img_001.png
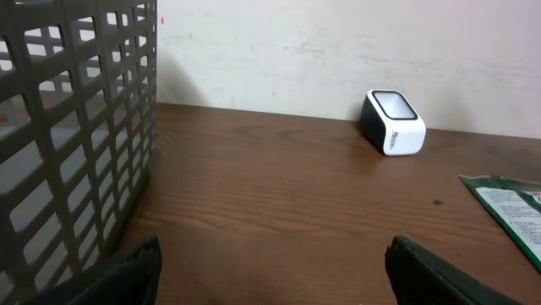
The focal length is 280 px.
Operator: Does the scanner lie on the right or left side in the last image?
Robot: Right.
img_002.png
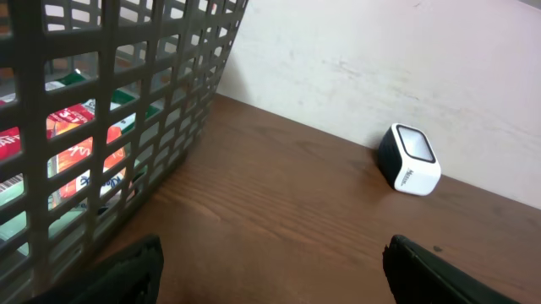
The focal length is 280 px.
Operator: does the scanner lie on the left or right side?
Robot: Right.
